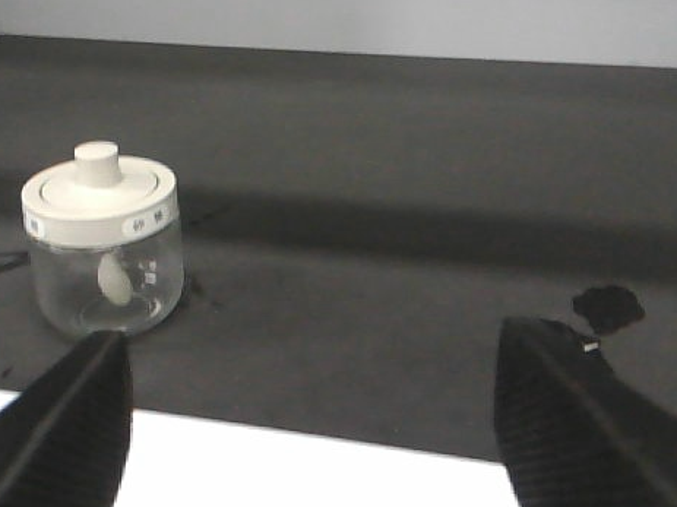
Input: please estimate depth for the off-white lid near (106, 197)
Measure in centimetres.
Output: 38.0 cm
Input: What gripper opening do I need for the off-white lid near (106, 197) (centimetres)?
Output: 7.8 cm
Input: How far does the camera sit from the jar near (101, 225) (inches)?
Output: 14.4 in
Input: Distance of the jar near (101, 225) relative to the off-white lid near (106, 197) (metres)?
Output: 0.020 m
